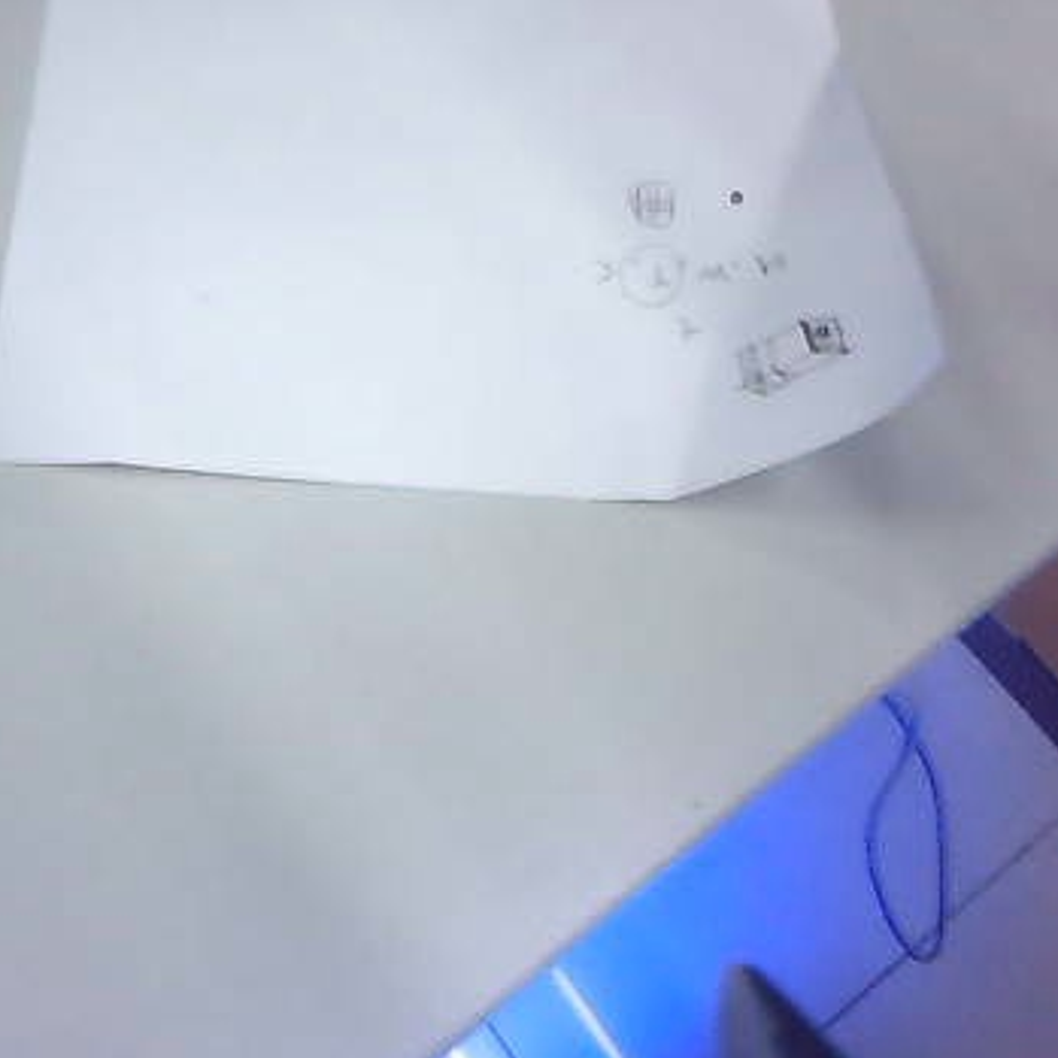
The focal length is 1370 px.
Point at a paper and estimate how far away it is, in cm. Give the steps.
Position in the image: (456, 165)
Edges: (37, 100), (853, 100)
Size in the image = 853 - 37 = 816 px
Actual size ≈ 20.5 cm
Depth = focal length * actual size / size in the image = 1370 * 20.5 / 816 = 34.4 cm
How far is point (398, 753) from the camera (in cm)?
25.7
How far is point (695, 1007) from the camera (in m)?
1.042
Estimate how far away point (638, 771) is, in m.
0.260
